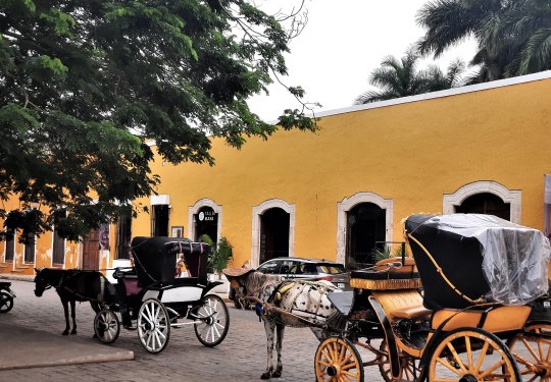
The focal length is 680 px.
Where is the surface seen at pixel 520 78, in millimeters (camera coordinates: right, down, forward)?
(5372, -2462, 14664)

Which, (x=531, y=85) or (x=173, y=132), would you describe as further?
(x=531, y=85)

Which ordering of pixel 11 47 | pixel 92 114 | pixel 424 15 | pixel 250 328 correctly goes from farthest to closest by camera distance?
pixel 424 15
pixel 250 328
pixel 92 114
pixel 11 47

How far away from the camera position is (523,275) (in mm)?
5691

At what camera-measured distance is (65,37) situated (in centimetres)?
908

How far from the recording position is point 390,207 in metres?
17.3

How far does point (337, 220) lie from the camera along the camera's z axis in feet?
61.3

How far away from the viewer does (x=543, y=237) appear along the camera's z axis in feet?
19.2

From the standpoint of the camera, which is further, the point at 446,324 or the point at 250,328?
the point at 250,328

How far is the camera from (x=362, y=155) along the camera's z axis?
713 inches

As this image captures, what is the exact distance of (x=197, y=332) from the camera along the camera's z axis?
10.7 metres

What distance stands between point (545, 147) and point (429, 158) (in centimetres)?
305

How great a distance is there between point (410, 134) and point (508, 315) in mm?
11665

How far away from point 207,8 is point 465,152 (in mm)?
8196

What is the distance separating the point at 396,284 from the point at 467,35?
23600mm

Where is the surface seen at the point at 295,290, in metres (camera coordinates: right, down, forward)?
(0.22, 1.10, 7.53)

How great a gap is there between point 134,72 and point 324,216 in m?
10.1

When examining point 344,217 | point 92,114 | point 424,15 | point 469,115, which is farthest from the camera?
point 424,15

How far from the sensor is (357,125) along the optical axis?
18.3 meters

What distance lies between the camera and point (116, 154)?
32.0 feet

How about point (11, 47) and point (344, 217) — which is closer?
point (11, 47)

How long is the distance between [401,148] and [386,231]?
85.9 inches

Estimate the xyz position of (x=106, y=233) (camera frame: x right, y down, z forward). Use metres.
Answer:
(-6.28, 1.61, 26.09)
